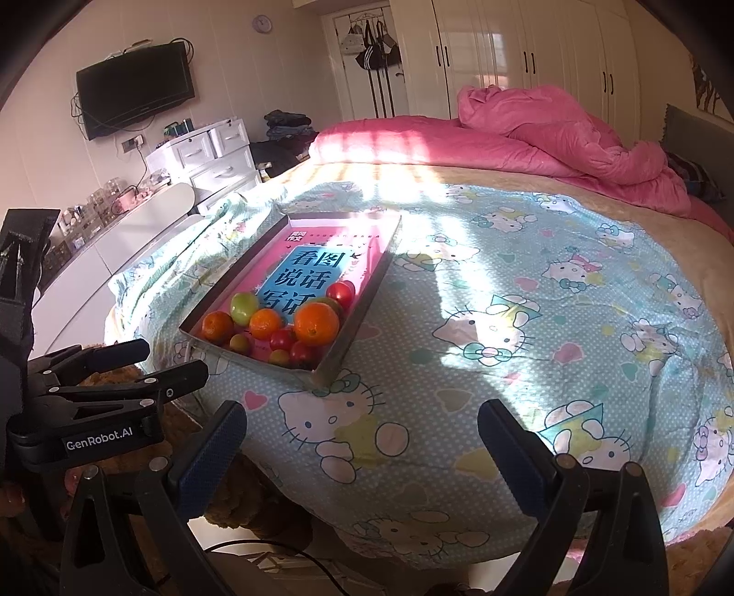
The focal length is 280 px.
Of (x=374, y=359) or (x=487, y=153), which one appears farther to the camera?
(x=487, y=153)

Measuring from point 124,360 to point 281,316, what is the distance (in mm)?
204

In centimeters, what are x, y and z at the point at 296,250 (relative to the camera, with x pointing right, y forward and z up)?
(-11.3, 44.9, 11.7)

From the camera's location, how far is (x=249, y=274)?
16.61 inches

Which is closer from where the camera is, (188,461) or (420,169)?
(188,461)

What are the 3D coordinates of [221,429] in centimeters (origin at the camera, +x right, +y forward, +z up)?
(-5.0, 8.5, -3.8)

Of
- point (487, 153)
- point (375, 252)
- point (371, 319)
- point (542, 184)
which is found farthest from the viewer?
point (487, 153)

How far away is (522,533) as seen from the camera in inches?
6.36

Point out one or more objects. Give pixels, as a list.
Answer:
- white counter (114, 239)

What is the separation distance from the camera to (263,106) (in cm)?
176.6

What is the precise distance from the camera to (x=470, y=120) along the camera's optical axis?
2.550ft

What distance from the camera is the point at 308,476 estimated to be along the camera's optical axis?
0.24 metres

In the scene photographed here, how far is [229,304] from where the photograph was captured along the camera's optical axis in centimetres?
37.8

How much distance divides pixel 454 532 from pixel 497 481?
2.86 inches

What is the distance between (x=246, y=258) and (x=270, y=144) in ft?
5.85

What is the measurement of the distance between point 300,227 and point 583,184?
0.82 m

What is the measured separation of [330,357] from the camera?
0.853ft

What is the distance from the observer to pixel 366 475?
0.22 metres
